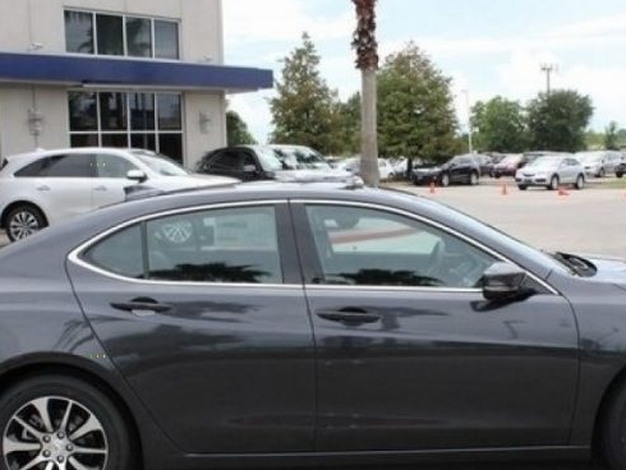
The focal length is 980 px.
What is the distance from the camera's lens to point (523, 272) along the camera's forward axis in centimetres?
468

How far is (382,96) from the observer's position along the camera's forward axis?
53.6 metres

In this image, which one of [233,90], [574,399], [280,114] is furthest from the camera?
[280,114]

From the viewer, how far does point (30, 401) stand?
15.3 ft

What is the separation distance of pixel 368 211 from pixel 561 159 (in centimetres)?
3823

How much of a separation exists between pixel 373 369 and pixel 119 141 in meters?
20.4

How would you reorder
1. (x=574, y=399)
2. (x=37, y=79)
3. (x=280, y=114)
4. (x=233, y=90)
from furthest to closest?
(x=280, y=114) → (x=233, y=90) → (x=37, y=79) → (x=574, y=399)

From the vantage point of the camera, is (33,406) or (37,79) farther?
(37,79)

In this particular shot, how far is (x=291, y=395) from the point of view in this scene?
15.2ft

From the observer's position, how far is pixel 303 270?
4.75 metres

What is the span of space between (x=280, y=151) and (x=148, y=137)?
3.32 metres

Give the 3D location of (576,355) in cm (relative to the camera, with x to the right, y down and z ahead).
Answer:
(126, 57, 459)

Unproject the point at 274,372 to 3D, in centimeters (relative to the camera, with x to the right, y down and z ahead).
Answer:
(-18, 65, 462)

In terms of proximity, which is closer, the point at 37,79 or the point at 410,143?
the point at 37,79

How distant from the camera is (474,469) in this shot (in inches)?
205

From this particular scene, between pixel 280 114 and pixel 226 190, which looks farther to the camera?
pixel 280 114

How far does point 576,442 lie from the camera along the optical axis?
4.67 m

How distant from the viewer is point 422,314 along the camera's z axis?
4639 millimetres

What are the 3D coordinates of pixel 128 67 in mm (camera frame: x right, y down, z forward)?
(-4157, -3776, 22456)

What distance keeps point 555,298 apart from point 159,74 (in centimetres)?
1967

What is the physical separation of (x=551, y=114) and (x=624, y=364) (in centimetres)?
7417

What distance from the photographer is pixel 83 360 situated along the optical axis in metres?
4.60

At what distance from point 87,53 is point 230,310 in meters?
20.2
